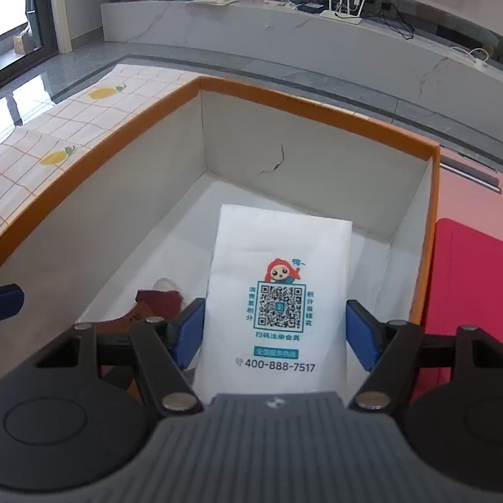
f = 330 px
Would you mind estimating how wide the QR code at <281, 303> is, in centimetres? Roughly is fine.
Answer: 2 cm
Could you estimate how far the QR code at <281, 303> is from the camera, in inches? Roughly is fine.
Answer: 5 in
